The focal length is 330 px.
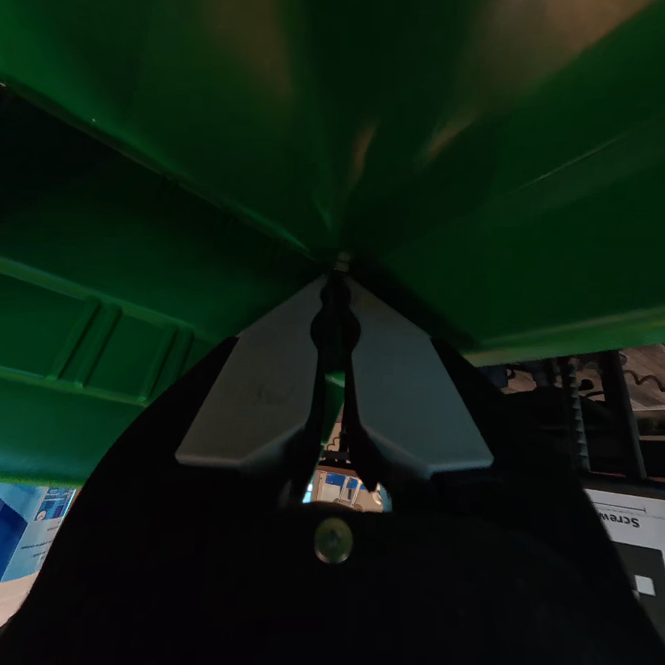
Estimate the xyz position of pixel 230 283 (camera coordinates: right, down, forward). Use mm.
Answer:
(-40, -20, 130)

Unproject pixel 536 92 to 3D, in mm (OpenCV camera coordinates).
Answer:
(48, -57, 74)

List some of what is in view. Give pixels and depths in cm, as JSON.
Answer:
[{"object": "green bin", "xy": [197, 81], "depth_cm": 8.4}]

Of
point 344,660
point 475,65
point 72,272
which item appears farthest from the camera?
point 72,272

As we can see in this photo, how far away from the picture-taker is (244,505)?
59 mm

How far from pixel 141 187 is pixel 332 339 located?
0.092 metres

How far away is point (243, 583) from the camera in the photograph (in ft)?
0.159

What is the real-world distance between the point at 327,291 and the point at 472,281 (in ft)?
0.160

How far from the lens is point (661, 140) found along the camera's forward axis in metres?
0.073

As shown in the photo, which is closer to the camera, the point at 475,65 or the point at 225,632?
the point at 225,632

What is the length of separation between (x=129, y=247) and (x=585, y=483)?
0.709 meters

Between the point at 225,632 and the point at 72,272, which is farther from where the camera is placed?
the point at 72,272

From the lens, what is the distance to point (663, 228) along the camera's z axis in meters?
0.070

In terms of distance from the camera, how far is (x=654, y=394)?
95.74 inches

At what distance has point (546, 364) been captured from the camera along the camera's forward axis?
5.691 ft

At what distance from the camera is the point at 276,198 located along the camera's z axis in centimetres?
12.2

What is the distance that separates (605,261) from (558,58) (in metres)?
0.046

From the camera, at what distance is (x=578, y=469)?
1.894 feet
